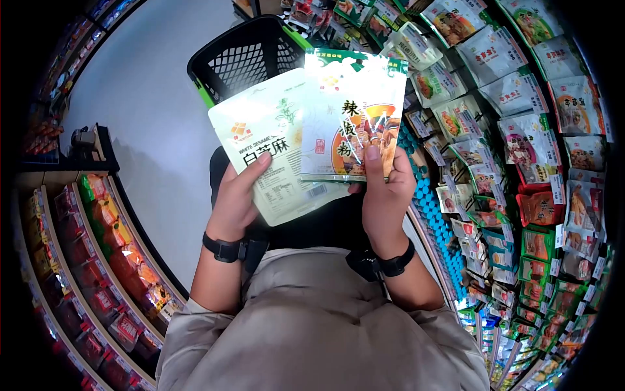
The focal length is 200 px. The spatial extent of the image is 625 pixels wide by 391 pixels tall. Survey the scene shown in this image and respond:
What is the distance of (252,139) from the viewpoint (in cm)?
24.0

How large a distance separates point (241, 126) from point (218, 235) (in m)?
0.160

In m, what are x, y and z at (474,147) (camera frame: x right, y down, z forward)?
(0.499, -0.160, 0.456)

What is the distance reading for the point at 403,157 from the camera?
0.234 meters

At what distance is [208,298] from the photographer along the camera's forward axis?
27.2 centimetres

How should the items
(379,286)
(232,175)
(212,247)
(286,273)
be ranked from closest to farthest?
(232,175)
(212,247)
(286,273)
(379,286)

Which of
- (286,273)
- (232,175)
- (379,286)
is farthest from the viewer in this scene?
(379,286)

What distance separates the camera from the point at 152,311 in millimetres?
717

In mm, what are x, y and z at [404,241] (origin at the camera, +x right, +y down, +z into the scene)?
(132, 61, 264)

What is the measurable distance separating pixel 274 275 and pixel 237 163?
0.210m

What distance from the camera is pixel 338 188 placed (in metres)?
0.287

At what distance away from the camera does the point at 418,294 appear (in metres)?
0.277

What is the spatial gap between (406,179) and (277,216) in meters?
0.186

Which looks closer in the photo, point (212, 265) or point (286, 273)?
point (212, 265)

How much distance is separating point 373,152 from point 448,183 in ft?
1.929

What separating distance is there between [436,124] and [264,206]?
0.679m

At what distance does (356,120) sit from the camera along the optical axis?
8.45 inches

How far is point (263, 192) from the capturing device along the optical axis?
270mm

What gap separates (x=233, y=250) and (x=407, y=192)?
0.264m

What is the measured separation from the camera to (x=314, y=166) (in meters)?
0.248

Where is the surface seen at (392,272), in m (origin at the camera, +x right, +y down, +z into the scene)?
(0.121, 0.112, 0.276)

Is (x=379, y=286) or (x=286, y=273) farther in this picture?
(x=379, y=286)
